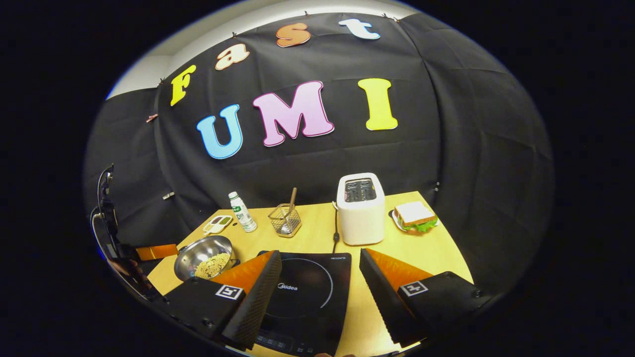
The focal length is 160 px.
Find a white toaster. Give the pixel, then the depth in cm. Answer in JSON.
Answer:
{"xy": [361, 208], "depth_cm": 39.2}

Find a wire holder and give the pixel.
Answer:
[285,219]

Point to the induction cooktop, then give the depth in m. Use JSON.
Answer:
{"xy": [307, 292], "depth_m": 0.258}

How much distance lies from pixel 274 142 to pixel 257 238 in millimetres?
549

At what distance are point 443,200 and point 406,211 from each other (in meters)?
0.624

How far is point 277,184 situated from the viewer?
0.894 metres

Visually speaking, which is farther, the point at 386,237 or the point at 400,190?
the point at 400,190

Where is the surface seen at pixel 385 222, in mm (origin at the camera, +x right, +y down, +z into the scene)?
(235, 162, 510)

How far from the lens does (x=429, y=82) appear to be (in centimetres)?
61.2

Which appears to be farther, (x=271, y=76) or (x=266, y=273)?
(x=271, y=76)

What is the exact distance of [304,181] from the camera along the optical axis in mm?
878

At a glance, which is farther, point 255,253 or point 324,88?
point 324,88

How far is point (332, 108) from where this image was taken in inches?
28.63

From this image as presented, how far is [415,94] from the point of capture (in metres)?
0.661

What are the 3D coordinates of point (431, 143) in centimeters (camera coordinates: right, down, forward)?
(67.8, -26.6, 75.6)

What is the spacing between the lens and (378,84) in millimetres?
660

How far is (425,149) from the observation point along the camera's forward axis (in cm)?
77.2

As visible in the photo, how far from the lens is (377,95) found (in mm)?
687

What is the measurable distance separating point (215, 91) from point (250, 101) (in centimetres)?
29.6

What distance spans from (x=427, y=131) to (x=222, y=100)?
1233 millimetres
